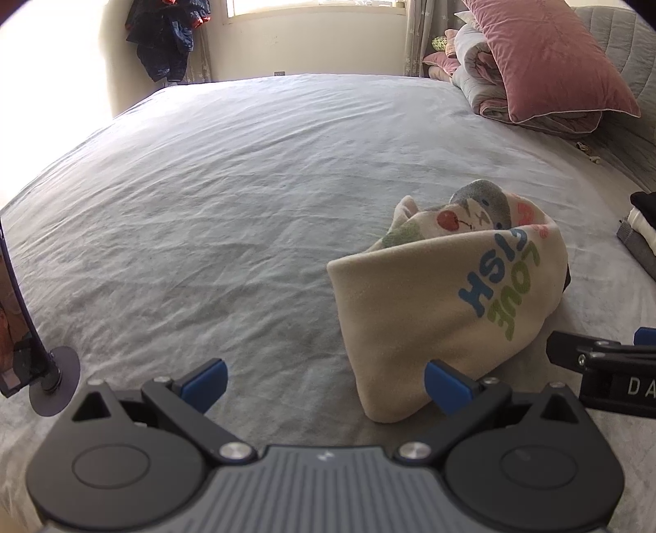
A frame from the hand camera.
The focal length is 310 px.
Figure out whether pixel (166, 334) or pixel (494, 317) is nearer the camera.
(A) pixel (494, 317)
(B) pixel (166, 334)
(A)
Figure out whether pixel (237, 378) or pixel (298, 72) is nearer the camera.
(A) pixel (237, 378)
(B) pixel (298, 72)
(A)
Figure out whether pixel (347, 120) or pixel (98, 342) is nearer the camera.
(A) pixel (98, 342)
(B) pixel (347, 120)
(A)
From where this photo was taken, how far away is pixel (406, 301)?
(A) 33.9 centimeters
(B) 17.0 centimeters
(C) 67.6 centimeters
(B)
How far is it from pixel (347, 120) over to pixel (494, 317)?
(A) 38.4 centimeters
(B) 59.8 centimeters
(B)
